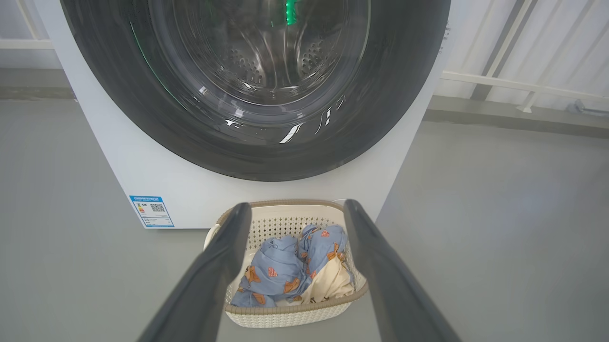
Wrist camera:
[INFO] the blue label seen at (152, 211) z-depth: 20.1in
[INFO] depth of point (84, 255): 19.5in
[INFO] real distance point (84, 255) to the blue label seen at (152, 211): 7.0in
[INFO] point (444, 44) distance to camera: 13.5in
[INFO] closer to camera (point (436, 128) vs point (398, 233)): Point (398, 233)
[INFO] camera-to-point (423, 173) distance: 33.6in
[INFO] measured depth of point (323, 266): 17.4in
